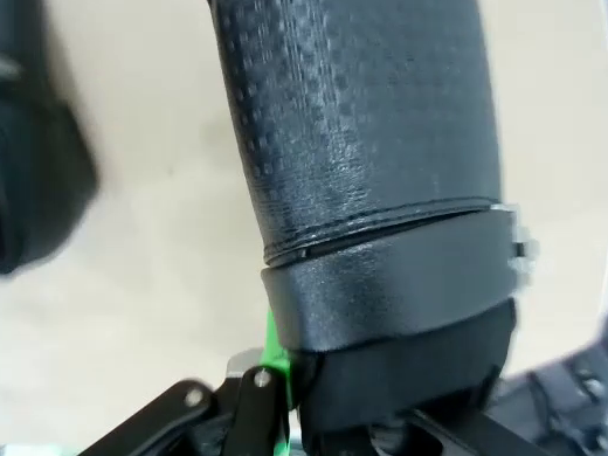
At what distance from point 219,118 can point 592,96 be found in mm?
241

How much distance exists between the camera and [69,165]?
213 millimetres

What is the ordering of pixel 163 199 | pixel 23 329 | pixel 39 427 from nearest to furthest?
pixel 163 199 < pixel 23 329 < pixel 39 427

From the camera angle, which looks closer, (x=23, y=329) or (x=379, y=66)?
(x=379, y=66)

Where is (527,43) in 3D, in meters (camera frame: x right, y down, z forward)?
(0.133, -0.109, 0.210)

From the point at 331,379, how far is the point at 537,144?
23.2cm

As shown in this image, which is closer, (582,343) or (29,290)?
(29,290)

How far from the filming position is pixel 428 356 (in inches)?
3.24

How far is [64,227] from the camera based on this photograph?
0.686 feet

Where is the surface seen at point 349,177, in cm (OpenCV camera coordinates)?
(0.9, -1.0, 8.2)

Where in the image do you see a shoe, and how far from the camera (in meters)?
[358,114], 0.081 meters

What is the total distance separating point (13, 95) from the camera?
0.167 metres

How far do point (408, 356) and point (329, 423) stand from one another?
0.076 ft

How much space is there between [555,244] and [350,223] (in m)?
0.272

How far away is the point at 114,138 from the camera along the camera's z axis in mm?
240

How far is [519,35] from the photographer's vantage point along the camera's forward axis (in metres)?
0.208

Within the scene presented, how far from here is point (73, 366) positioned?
352mm

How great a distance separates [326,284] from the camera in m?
0.083
